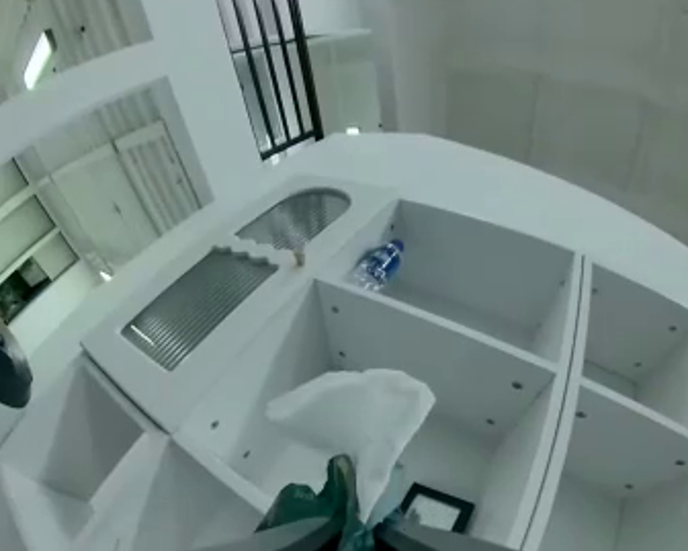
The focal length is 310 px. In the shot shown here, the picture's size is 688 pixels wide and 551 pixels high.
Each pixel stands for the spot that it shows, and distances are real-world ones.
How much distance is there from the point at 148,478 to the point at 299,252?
1.283ft

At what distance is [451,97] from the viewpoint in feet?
9.859

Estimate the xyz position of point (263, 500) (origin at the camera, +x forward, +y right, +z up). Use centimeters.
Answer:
(24.6, -8.4, -21.7)

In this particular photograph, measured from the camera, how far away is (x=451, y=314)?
72.1cm

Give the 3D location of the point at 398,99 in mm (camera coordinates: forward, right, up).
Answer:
(3144, 531, 1832)

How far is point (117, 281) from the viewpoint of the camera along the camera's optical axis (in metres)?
1.315

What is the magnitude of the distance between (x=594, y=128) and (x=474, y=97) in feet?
3.781

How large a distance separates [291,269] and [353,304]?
11.8 cm

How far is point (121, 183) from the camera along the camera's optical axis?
8.169ft

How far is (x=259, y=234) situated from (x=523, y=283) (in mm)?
564

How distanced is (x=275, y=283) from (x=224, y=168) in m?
1.767

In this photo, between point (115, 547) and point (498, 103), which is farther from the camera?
point (498, 103)

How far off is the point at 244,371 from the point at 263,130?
2.585 meters

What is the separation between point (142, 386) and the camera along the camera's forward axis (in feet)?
1.162

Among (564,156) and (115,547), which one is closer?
(115,547)

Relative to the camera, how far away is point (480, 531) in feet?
0.943

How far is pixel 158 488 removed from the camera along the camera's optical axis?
0.973ft

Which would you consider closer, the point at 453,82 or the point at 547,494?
the point at 547,494

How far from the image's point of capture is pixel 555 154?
106.84 inches

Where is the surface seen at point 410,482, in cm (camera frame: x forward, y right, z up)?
(43.5, 11.4, -34.3)

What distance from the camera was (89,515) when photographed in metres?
0.224

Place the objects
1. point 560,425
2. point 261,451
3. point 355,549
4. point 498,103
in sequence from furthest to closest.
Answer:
point 498,103, point 261,451, point 560,425, point 355,549

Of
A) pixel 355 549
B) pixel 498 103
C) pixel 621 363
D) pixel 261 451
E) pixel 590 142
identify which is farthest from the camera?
pixel 498 103
